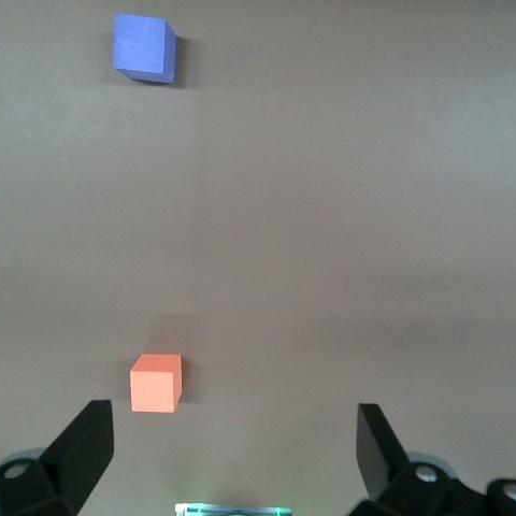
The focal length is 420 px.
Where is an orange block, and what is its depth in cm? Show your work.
Pixel: (156, 384)
Edge pixels: (155, 354), (155, 412)
Size in pixels = 412 − 354 = 58 px
Actual size ≈ 8.3 cm
Depth = focal length × actual size / size in pixels = 420 × 8.3 / 58 = 60.1 cm
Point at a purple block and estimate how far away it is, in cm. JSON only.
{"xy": [143, 47], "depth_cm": 48.0}
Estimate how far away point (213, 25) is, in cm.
53.6
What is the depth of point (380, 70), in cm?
55.0
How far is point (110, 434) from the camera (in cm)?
16.2
